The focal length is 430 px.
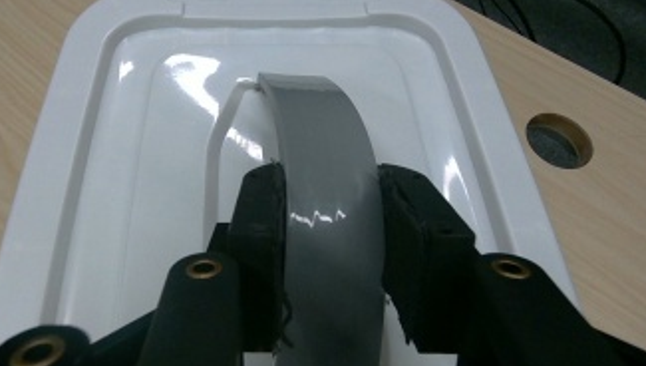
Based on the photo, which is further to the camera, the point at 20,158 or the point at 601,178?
the point at 601,178

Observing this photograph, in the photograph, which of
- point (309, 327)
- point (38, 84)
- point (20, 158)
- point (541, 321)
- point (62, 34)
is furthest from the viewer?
point (62, 34)

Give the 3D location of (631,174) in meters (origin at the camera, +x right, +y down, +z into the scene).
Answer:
(0.222, -0.007, 0.326)

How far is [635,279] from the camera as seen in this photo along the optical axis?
0.287m

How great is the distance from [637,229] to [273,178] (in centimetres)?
30.4

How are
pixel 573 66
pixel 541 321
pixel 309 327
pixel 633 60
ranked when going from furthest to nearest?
pixel 633 60, pixel 573 66, pixel 309 327, pixel 541 321

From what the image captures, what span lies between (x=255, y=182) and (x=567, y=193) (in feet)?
0.935

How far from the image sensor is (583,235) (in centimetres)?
29.8

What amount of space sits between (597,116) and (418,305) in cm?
34.2

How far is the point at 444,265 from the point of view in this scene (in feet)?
0.254

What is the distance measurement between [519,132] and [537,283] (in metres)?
0.292

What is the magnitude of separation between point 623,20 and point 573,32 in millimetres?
186

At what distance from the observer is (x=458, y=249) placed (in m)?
0.077

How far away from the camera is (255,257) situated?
7.5 centimetres

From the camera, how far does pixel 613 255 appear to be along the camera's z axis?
29.4 centimetres

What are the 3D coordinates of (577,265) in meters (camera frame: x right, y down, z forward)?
(0.162, 0.052, 0.287)

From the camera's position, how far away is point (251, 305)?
0.077 m

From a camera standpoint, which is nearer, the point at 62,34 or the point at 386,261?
the point at 386,261

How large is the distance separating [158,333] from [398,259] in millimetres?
49

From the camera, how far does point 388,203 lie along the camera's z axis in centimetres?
9.6

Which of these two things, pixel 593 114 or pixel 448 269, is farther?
pixel 593 114

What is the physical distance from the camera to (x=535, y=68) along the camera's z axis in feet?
1.204

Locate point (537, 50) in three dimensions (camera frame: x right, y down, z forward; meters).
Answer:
(0.183, -0.113, 0.378)
